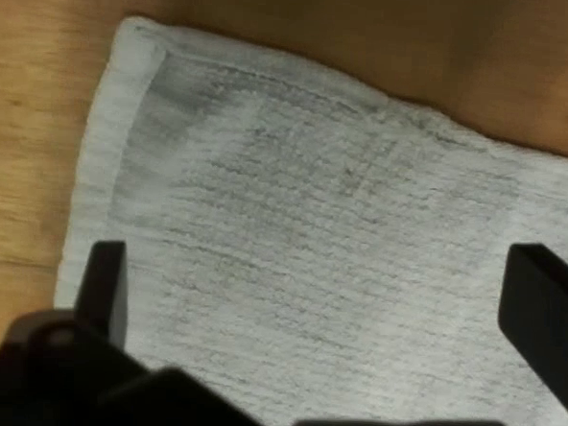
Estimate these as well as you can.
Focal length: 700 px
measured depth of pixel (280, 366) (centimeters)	27.6
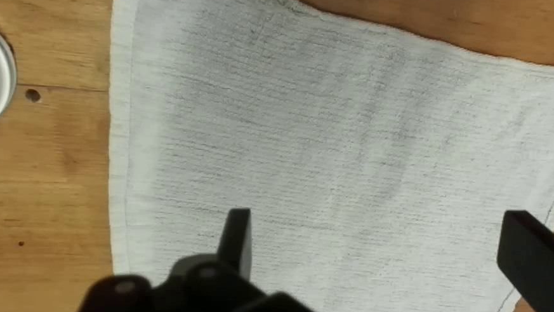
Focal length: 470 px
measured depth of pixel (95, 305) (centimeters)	10.2
